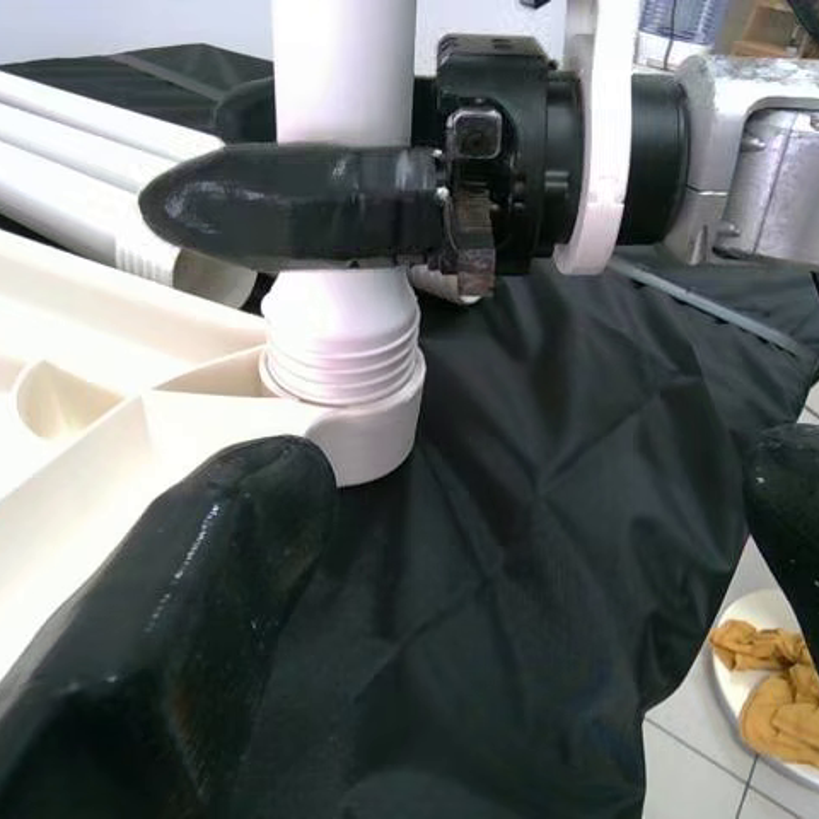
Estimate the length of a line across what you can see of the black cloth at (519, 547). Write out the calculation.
Real size ≈ 14.1 cm
Endpoints: (373, 485), (706, 626)
Size in pixels = √((706 - 373)² + (626 - 485)²) = 362 px
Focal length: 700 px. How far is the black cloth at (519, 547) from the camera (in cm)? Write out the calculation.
Distance = focal length · real size / size in pixels = 700 · 14.1 / 362 = 27.3 cm
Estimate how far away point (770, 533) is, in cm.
9.2
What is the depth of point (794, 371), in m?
0.385
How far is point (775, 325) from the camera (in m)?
0.420
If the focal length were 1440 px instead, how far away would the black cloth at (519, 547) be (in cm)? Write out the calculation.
Distance = focal length · real size / size in pixels = 1440 · 14.1 / 362 = 56.1 cm
